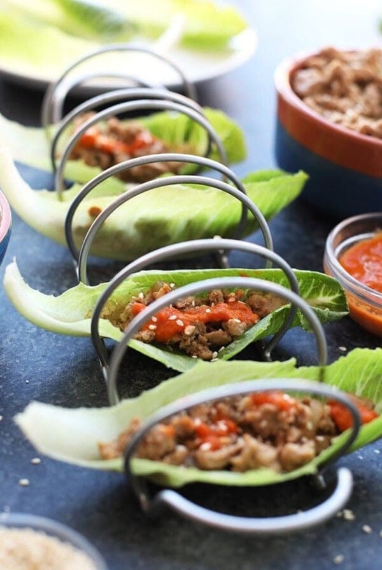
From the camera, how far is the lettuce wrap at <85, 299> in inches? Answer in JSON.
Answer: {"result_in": 21.3}
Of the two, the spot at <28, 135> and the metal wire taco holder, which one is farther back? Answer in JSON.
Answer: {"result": "spot at <28, 135>"}
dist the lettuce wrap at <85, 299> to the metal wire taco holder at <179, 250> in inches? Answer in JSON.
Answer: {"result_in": 2.9}
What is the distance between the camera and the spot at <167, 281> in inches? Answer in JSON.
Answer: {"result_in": 21.6}
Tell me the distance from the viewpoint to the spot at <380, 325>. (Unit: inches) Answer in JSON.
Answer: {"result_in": 22.5}
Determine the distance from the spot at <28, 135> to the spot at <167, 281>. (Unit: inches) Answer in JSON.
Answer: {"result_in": 7.2}
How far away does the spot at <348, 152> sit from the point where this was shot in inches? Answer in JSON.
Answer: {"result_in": 24.6}
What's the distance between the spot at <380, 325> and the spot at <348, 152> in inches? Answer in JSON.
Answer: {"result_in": 4.0}
